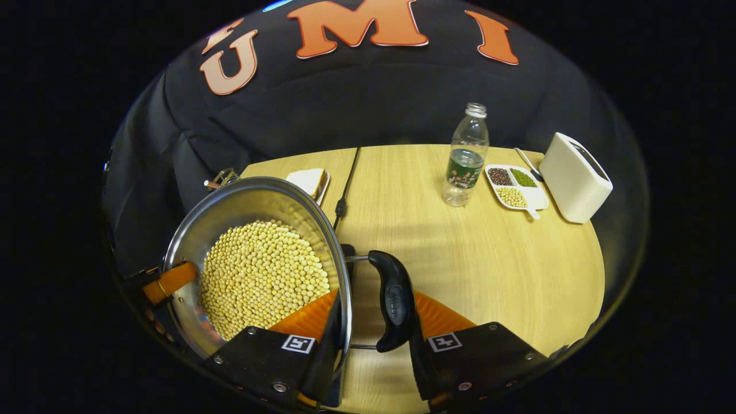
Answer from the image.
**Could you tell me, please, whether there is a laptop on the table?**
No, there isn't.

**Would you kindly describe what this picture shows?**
A gripper holds the black handle of a metal pot full of yellowish beans over a light wooden table, with a plastic bottle, a divided dish and a white container nearby, and large letters on a dark cloth behind.

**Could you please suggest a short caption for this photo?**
Gripper at work on a wooden table

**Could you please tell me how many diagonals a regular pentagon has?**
A regular pentagon has five diagonals.

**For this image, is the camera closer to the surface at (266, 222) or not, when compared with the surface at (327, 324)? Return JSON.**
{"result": false}

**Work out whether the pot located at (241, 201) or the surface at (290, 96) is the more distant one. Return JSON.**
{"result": "surface at (290, 96)"}

